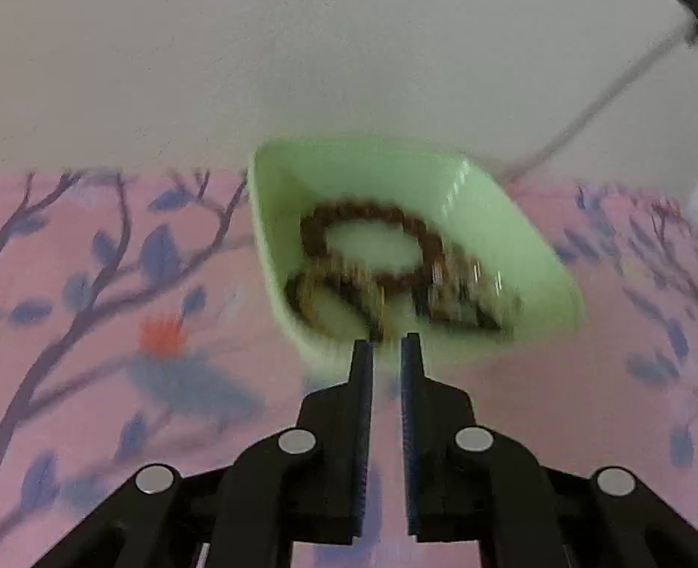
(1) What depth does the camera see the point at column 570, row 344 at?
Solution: 288 mm
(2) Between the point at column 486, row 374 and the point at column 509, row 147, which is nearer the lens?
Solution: the point at column 486, row 374
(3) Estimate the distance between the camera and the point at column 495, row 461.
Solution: 75 mm
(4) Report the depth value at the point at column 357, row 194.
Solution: 318 mm
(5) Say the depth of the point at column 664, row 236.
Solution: 450 mm
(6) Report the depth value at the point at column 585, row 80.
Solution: 317 mm
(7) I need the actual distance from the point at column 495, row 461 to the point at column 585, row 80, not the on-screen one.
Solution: 358 mm
